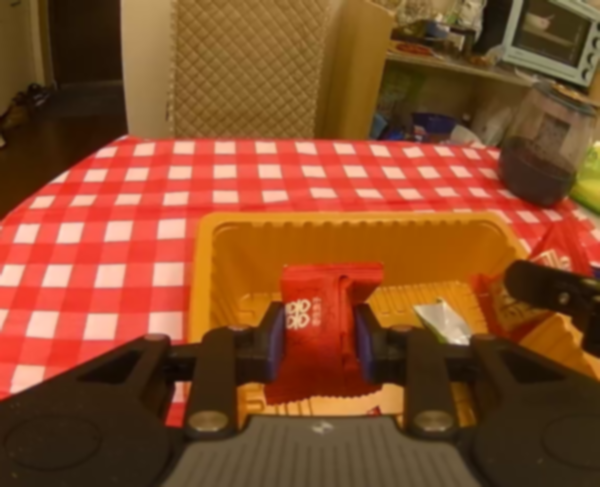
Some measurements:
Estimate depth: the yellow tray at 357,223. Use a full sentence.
The distance from the camera to the yellow tray at 357,223 is 11.9 inches.
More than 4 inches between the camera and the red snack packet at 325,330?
yep
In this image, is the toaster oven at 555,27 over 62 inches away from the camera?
nope
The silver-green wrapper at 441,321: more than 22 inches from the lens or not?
nope
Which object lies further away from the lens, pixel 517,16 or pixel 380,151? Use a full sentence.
Of pixel 517,16 and pixel 380,151, the one sitting further away is pixel 517,16.
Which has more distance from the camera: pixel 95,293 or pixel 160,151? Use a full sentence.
When pixel 160,151 and pixel 95,293 are compared by camera distance, the farther is pixel 160,151.
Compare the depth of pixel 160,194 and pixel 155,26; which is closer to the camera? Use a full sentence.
Weighing pixel 160,194 against pixel 155,26 for camera distance, the nearer is pixel 160,194.
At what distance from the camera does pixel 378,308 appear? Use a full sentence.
The camera's distance to pixel 378,308 comes out to 12.5 inches.
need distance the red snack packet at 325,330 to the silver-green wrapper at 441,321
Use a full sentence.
The red snack packet at 325,330 and the silver-green wrapper at 441,321 are 6.9 inches apart.
